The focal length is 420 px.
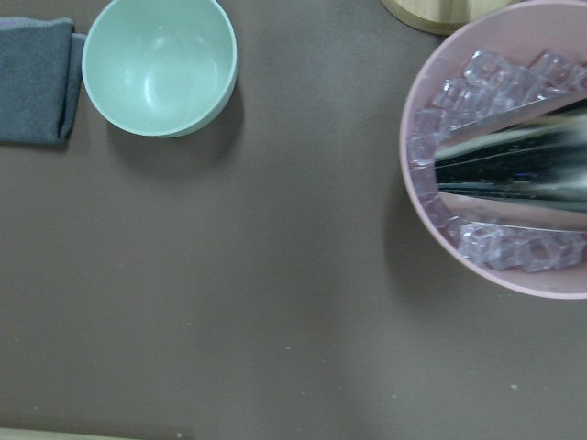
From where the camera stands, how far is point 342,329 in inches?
14.67

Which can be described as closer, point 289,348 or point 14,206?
point 289,348

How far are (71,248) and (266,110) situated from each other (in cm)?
22.9

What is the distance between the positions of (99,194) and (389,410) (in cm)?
33.2

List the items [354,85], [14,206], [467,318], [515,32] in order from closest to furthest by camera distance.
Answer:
1. [515,32]
2. [467,318]
3. [354,85]
4. [14,206]

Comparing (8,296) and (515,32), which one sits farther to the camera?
(8,296)

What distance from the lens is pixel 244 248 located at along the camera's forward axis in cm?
38.8

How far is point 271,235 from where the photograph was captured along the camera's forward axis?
1.269 feet

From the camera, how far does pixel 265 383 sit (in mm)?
376

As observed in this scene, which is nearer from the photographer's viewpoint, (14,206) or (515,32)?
(515,32)

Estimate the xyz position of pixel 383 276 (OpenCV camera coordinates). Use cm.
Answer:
(7.9, 5.1, 37.3)

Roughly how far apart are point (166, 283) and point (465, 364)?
0.900 feet

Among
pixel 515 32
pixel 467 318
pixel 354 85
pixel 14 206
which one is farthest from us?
pixel 14 206

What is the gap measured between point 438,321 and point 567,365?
0.358 feet

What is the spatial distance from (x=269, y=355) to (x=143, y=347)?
118mm

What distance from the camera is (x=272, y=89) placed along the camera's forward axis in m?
0.398

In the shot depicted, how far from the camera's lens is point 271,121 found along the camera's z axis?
396 mm

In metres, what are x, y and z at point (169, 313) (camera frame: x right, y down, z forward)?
(-0.115, 0.088, 0.391)

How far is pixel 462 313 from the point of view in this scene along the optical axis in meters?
0.363

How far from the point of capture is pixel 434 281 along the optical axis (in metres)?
0.368

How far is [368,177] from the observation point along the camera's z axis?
0.382 meters

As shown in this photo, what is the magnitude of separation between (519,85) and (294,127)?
0.186 meters

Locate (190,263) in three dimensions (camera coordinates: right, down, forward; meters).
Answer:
(-0.096, 0.042, 0.393)
